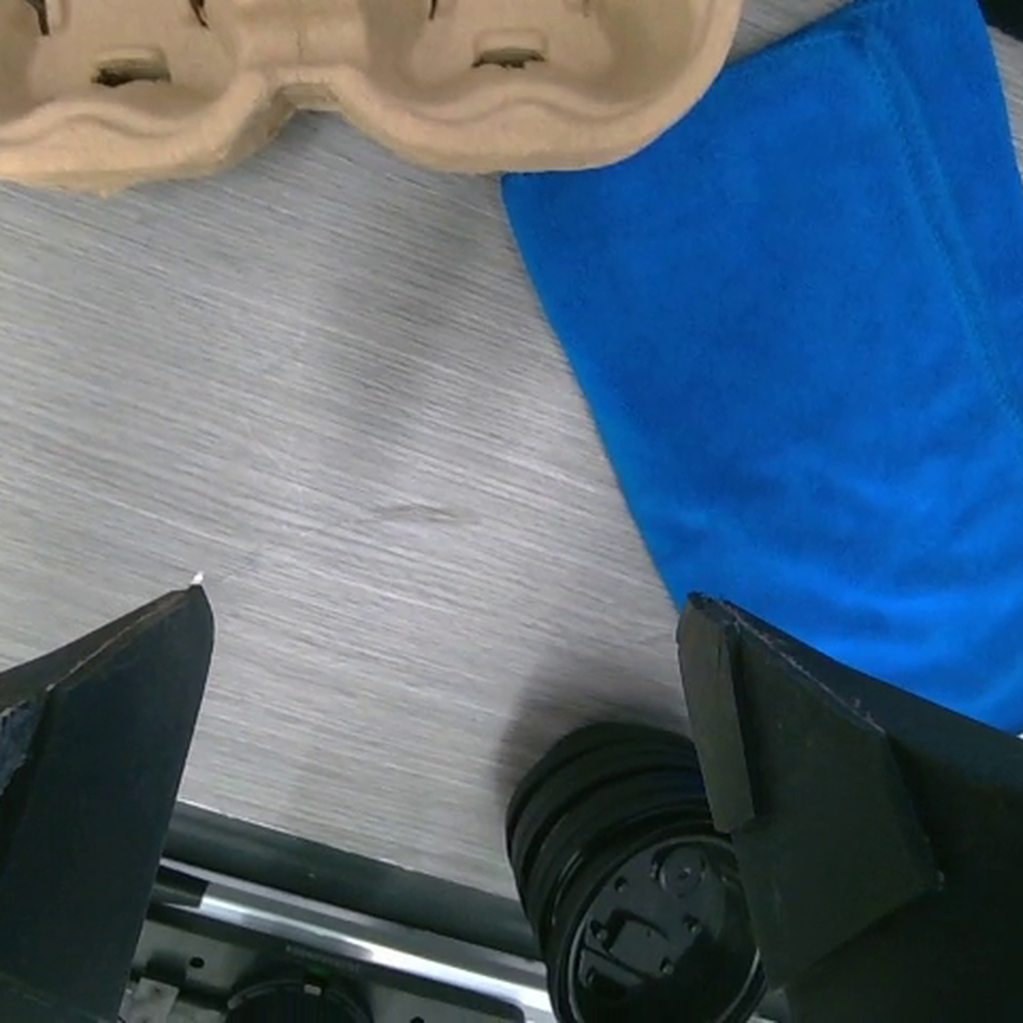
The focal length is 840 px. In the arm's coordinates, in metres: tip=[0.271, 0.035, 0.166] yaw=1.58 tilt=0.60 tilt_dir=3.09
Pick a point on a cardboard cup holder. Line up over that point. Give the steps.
Cardboard cup holder: pixel (446, 75)
Spot straight below the gripper: (436, 445)
Gap right in the image ~ 0.003 m
Gap up in the image ~ 0.113 m
Image right, in the arm's axes = (cos(yaw), sin(yaw)) = (cos(1.58), sin(1.58)) = (-0.009, 1.000)
Image up, in the arm's axes = (-sin(yaw), cos(yaw)) = (-1.000, -0.009)
Move = gap right * image right + gap up * image up = 0.003 * (-0.009, 1.000) + 0.113 * (-1.000, -0.009) = (-0.113, 0.002) m
New position = tip + move = (0.271, 0.035) + (-0.113, 0.002) = (0.158, 0.037) m
Distance to move = sqrt((-0.113)**2 + 0.002**2) = 0.113 m
Lined up to begin with (within 0.02 m)? 0.113 >= 0.02, so no
